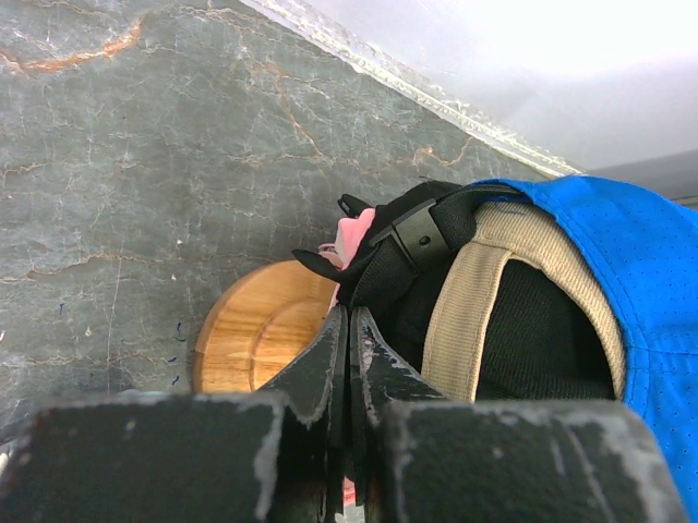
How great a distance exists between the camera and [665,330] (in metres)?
0.13

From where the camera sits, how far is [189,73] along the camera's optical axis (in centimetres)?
29.5

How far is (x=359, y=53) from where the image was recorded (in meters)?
0.37

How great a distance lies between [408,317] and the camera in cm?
14.8

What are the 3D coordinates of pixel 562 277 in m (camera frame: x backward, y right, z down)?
(-0.136, 0.066, 0.005)

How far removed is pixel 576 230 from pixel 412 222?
0.05 m

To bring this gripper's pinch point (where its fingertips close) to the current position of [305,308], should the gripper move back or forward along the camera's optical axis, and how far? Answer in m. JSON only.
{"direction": "forward", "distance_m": 0.162}

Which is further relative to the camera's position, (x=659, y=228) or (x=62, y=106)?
(x=62, y=106)

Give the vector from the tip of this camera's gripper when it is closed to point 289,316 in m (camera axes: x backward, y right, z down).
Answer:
(-0.154, -0.045, 0.021)

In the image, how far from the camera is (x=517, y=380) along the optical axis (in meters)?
0.13

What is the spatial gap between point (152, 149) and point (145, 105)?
29 mm

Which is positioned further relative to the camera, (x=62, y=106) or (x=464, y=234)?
(x=62, y=106)

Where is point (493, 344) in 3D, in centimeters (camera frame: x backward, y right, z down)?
(-13.5, 4.4, 2.7)

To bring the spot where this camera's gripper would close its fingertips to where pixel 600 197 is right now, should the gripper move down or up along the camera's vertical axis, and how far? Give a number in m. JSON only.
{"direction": "up", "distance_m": 0.042}

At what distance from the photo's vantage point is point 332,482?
0.06 meters

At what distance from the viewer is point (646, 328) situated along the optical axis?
12.6 centimetres

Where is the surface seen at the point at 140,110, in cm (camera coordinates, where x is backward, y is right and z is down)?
(-27.5, -14.0, -9.8)

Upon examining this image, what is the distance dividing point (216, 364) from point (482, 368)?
0.641 feet

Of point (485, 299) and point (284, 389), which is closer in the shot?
point (284, 389)

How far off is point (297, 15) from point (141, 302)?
0.25 m

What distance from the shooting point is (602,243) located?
0.458 ft

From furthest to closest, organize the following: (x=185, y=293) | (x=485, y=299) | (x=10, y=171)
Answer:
1. (x=185, y=293)
2. (x=10, y=171)
3. (x=485, y=299)

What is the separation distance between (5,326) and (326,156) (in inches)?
9.65

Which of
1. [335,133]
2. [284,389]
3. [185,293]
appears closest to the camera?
[284,389]

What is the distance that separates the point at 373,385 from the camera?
8.0 centimetres

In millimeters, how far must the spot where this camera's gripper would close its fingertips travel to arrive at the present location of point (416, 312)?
23

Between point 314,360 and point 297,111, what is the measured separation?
0.29 meters
